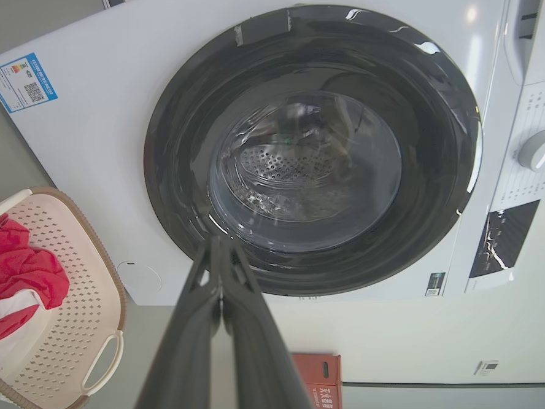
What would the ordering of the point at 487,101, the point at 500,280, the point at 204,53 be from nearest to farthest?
the point at 204,53
the point at 487,101
the point at 500,280

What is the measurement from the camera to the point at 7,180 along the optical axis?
436 millimetres

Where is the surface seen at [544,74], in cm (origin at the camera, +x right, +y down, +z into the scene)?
(33.9, -16.3, 41.5)

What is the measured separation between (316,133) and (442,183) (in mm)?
199

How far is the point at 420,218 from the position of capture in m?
0.518

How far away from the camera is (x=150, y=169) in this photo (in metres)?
0.463

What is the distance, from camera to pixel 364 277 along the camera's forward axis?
0.580m

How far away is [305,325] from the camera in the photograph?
1464 mm

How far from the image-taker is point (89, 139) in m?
0.458

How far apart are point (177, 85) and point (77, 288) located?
39.9cm

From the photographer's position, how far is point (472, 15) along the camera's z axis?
1.215 ft

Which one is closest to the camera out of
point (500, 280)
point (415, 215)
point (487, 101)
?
point (487, 101)

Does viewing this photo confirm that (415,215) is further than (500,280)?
No

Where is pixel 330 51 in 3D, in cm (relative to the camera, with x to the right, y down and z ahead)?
(6.8, -18.3, 37.1)

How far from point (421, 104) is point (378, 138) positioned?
7.7 centimetres

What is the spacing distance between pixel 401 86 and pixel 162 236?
46.8cm

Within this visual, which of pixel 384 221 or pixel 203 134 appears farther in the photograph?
pixel 384 221

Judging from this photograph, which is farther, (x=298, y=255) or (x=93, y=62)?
(x=298, y=255)

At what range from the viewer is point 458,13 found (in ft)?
1.207

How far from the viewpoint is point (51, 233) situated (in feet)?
1.460

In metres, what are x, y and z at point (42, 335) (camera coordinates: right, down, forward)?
(-0.385, 0.222, 0.444)

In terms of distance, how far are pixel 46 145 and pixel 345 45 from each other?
1.626 ft

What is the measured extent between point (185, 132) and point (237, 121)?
0.081 meters
